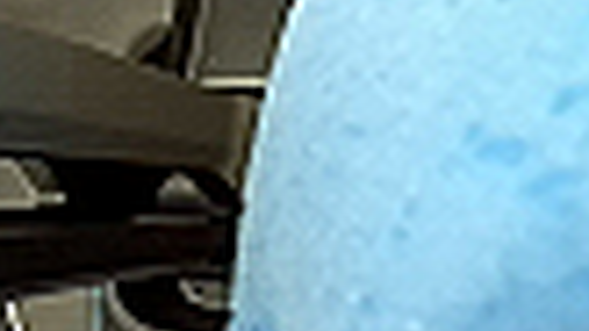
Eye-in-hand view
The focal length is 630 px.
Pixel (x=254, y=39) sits 19.9 inches from the camera.
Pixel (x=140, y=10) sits 20.2 inches from the camera.
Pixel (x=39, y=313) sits 20.1 inches from the camera.
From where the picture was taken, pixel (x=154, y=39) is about 19.7 inches away.
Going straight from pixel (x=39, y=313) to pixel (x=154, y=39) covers 9.4 inches.
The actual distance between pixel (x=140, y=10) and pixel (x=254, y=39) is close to 3.8 inches.
